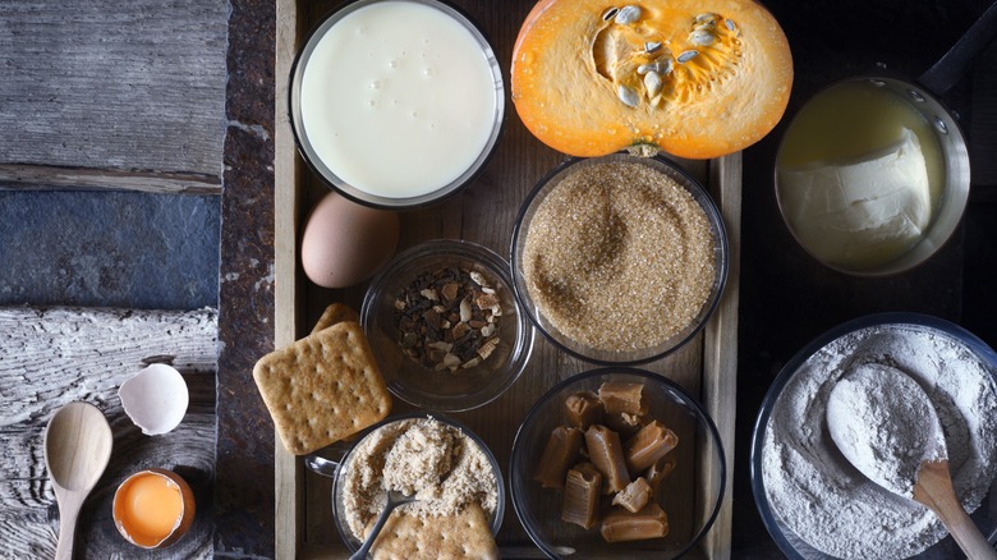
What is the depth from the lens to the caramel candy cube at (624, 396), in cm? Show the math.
Edge pixels: (598, 398), (643, 398)
Real size parallel to the image plane ≈ 2.3 cm
Size in pixels = 643 − 598 = 45 px
Focal length ≈ 1150 px
Depth = focal length × real size ÷ size in pixels = 1150 × 2.3 ÷ 45 = 58.8 cm
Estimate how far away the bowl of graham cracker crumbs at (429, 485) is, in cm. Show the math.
Edge pixels: (332, 490), (504, 489)
Real size parallel to the image plane ≈ 8.9 cm
Size in pixels = √((504 − 332)² + (490 − 489)²) = 172 px
Depth = focal length × real size ÷ size in pixels = 1150 × 8.9 ÷ 172 = 59.5 cm
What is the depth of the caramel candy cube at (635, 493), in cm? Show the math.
Edge pixels: (613, 505), (645, 478)
Real size parallel to the image plane ≈ 2.2 cm
Size in pixels = √((645 − 613)² + (505 − 478)²) = 42 px
Depth = focal length × real size ÷ size in pixels = 1150 × 2.2 ÷ 42 = 60.2 cm
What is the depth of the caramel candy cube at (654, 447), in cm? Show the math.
Edge pixels: (628, 469), (675, 433)
Real size parallel to the image plane ≈ 3.1 cm
Size in pixels = √((675 − 628)² + (469 − 433)²) = 59 px
Depth = focal length × real size ÷ size in pixels = 1150 × 3.1 ÷ 59 = 60.4 cm
